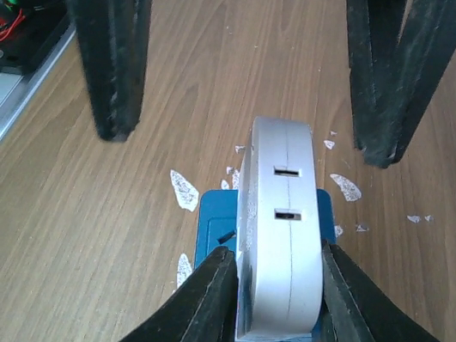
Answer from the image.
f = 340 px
To center the gripper's aim on the white plug at <278, 225>, which vertical direction in the camera picture?
up

Distance, please: fingertips to the blue socket strip at <215, 212>. Give it in centimeters.
5.8

Looking at this photo, what's the depth of the white plug at <278, 225>? Give it in centimeters.
8.5

